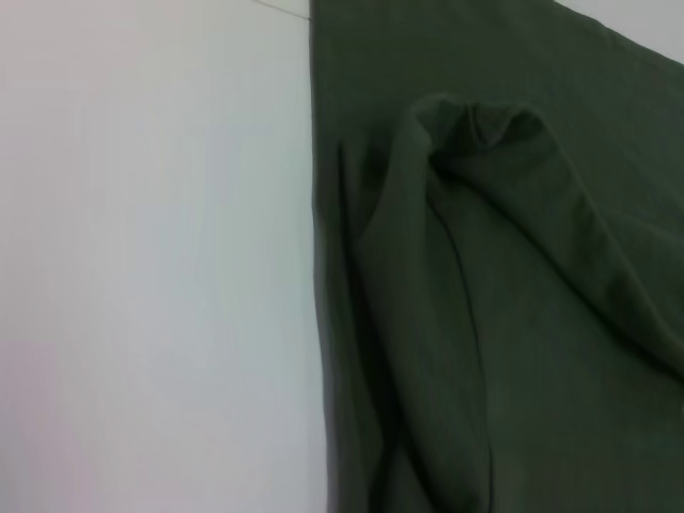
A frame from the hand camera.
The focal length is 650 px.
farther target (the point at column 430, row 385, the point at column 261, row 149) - The point at column 261, row 149.
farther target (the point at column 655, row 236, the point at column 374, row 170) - The point at column 655, row 236.
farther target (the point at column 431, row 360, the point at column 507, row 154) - The point at column 507, row 154.
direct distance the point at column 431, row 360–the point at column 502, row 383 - 4.3 cm.
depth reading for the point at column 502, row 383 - 25.0 cm.
